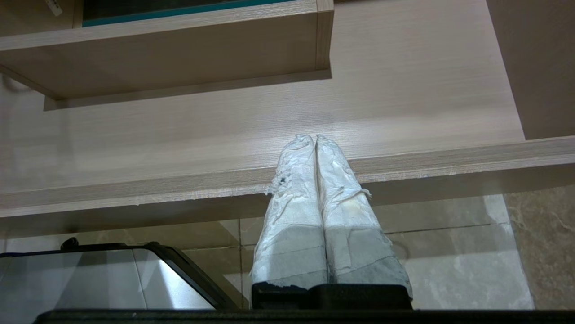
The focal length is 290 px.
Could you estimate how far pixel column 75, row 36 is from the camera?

34.2 cm

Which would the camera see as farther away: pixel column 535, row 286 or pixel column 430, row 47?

pixel column 535, row 286

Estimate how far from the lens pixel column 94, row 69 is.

38.7 cm

